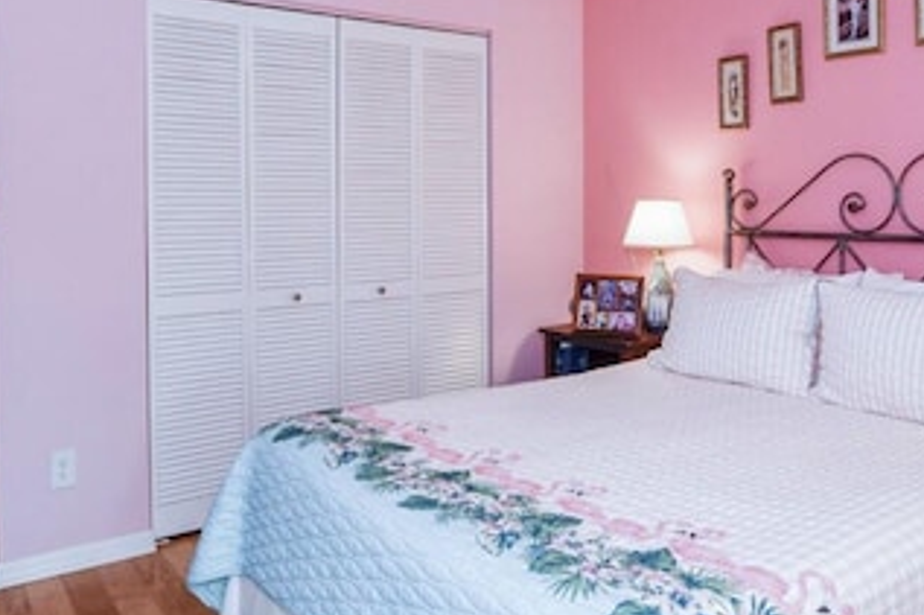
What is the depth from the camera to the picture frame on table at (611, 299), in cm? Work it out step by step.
Edges: (571, 306), (642, 306)
Physical size across the view ≈ 31.7 cm
Size in the image = 642 − 571 = 71 px
Focal length ≈ 900 px
Depth = focal length × physical size / size in the image = 900 × 31.7 / 71 = 401.8 cm
